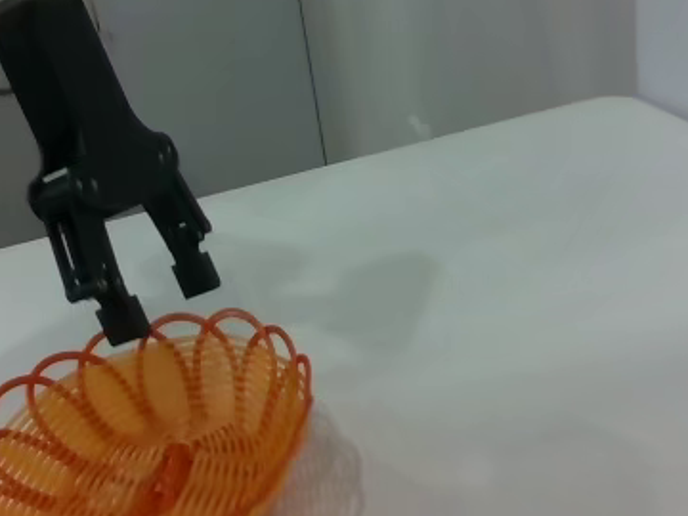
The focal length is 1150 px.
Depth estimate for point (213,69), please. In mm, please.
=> 2255 millimetres.
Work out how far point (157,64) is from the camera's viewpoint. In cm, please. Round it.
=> 222 centimetres.
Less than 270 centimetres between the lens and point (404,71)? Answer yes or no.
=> Yes.
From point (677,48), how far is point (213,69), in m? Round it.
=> 1.55 metres.
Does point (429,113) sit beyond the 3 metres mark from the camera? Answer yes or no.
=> No.
